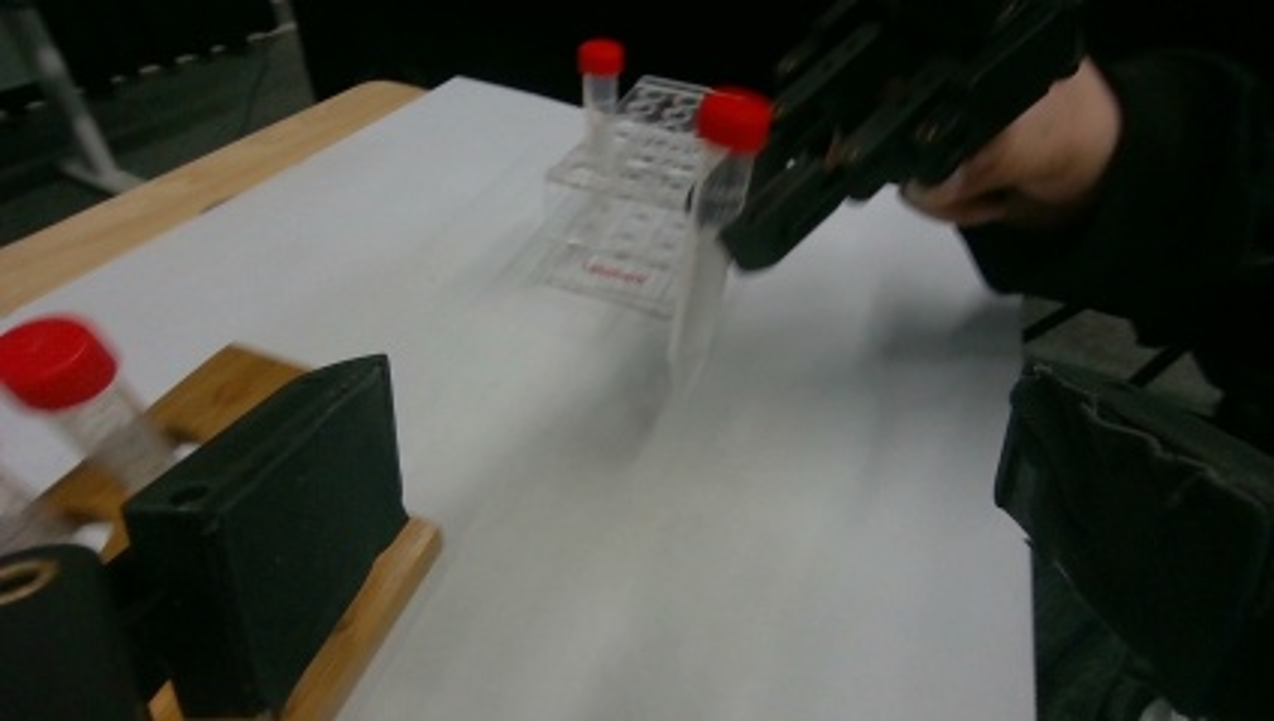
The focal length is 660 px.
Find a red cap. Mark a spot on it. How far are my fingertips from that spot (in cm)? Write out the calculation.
Where the fingertips would meet: pixel (692, 404), depth ≈ 11.4 cm
Red cap: pixel (58, 365), depth ≈ 13.9 cm
Forward = object depth - fingertip depth = 13.9 - 11.4 = 2.5 cm
Right of the fingertips ≈ -13.4 cm
Down from the fingertips ≈ -0.7 cm
Distance = √(forward² + right² + down²) = √(2.5² + (-13.4)² + (-0.7)²) = 13.6 cm
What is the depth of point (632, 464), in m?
0.298
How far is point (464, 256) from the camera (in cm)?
40.5
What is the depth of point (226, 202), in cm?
42.7
